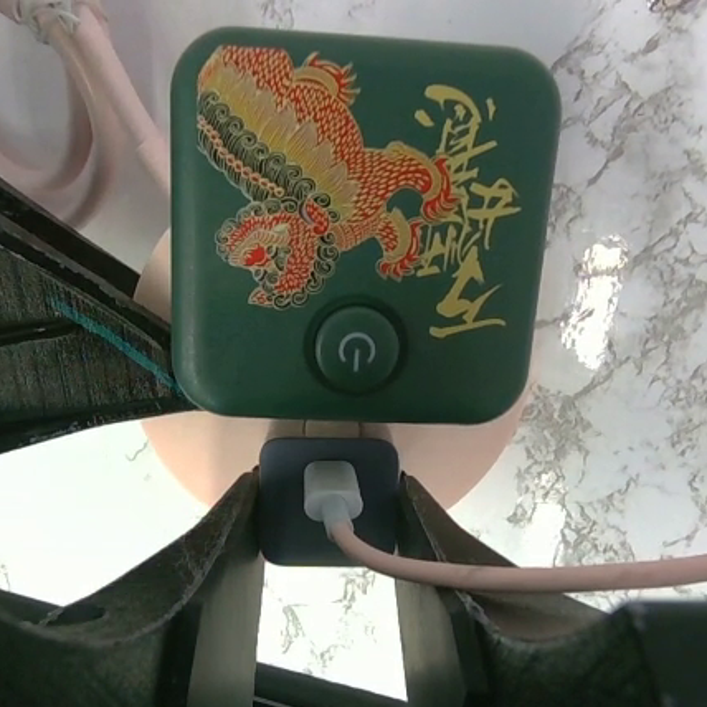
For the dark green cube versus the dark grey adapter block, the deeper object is the dark grey adapter block.
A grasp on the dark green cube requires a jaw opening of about 0.06 meters.
